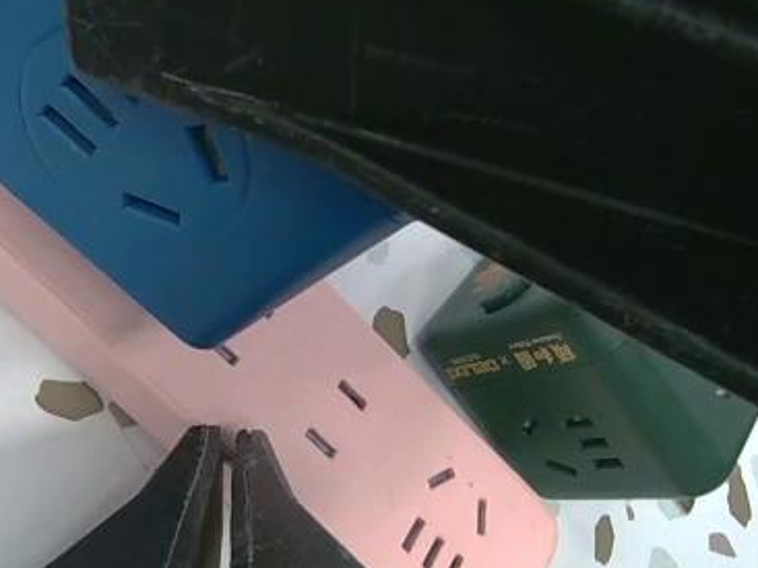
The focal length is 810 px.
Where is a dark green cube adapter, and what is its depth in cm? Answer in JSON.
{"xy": [591, 414], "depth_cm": 17.9}
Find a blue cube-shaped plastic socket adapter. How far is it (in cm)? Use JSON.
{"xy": [209, 222], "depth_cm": 10.1}
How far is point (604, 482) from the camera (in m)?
0.192
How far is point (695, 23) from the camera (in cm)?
5.6
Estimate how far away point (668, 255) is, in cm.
6.7
